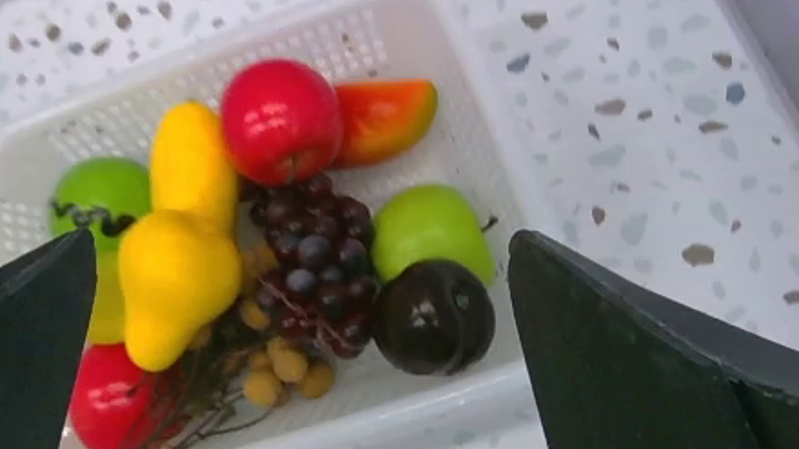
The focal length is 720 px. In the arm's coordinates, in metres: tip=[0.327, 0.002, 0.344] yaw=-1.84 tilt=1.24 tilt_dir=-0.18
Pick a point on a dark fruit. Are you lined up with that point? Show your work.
Dark fruit: pixel (431, 313)
Where the gripper would land if it went straight down: (420, 354)
Error right in the picture ≈ 0.007 m
Error up in the picture ≈ 0.020 m
Picture right, in the arm's axes = (cos(yaw), sin(yaw)) = (cos(-1.84), sin(-1.84)) = (-0.266, -0.964)
Picture up, in the arm's axes = (-sin(yaw), cos(yaw)) = (0.964, -0.266)
Move = error right × picture right + error up × picture up = 0.007 × (-0.266, -0.964) + 0.020 × (0.964, -0.266) = (0.017, -0.012) m
Target = tip + move = (0.327, 0.002) + (0.017, -0.012) = (0.344, -0.010) m
Distance to move = √(0.017² + (-0.012)²) = 0.021 m
Lined up (within 0.02 m)? 0.021 ≥ 0.02, so no
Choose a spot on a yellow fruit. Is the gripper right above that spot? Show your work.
Yellow fruit: pixel (193, 177)
Where the gripper would land if it went straight down: (420, 354)
Error right in the picture ≈ -0.142 m
Error up in the picture ≈ 0.115 m
Picture right, in the arm's axes = (cos(yaw), sin(yaw)) = (cos(-1.84), sin(-1.84)) = (-0.266, -0.964)
Picture up, in the arm's axes = (-sin(yaw), cos(yaw)) = (0.964, -0.266)
Move = error right × picture right + error up × picture up = -0.142 × (-0.266, -0.964) + 0.115 × (0.964, -0.266) = (0.149, 0.106) m
Target = tip + move = (0.327, 0.002) + (0.149, 0.106) = (0.476, 0.108) m
Distance to move = √(0.149² + 0.106²) = 0.183 m
Lined up (within 0.02 m)? 0.183 ≥ 0.02, so no
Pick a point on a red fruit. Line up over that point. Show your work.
Red fruit: pixel (278, 106)
Where the gripper would land if it went straight down: (420, 354)
Error right in the picture ≈ -0.076 m
Error up in the picture ≈ 0.145 m
Picture right, in the arm's axes = (cos(yaw), sin(yaw)) = (cos(-1.84), sin(-1.84)) = (-0.266, -0.964)
Picture up, in the arm's axes = (-sin(yaw), cos(yaw)) = (0.964, -0.266)
Move = error right × picture right + error up × picture up = -0.076 × (-0.266, -0.964) + 0.145 × (0.964, -0.266) = (0.160, 0.035) m
Target = tip + move = (0.327, 0.002) + (0.160, 0.035) = (0.487, 0.037) m
Distance to move = √(0.160² + 0.035²) = 0.164 m
Lined up before the move (within 0.02 m)? 0.164 ≥ 0.02, so no
